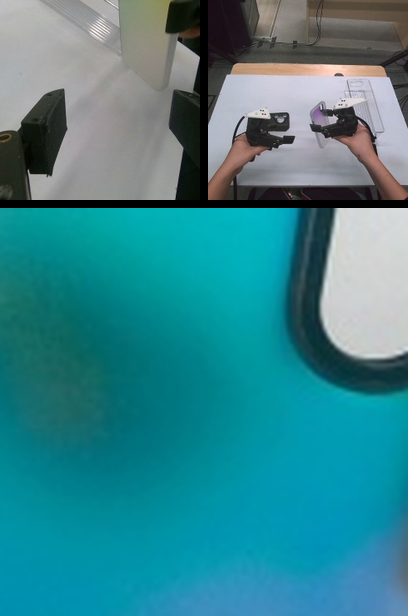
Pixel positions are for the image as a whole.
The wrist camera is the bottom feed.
Would you say the iridescent phone case @ (134, 478) lies more than 20cm from where the camera is? Yes or no? no
Give an estimate of the distance between the iridescent phone case @ (134, 478) and the surface at (200, 382). Use a full sentence. The real-world distance between the iridescent phone case @ (134, 478) and the surface at (200, 382) is approximately 1.2cm.
In this picture, how far from the camera is the surface at (244, 246)? Use a full sentence. Looking through the camera, the surface at (244, 246) is about 7.7cm away.
camera to the surface at (284, 467) distance pls
Use a full sentence. In this image, the depth of the surface at (284, 467) is roughly 8.6cm.
what depth is the surface at (200, 382) at
Use a full sentence. The distance from the camera to the surface at (200, 382) is 8.1cm.
What's the distance between the surface at (244, 246) and the surface at (218, 356)? Use a full sentence. A string stretched from the surface at (244, 246) to the surface at (218, 356) would measure 1.1cm.
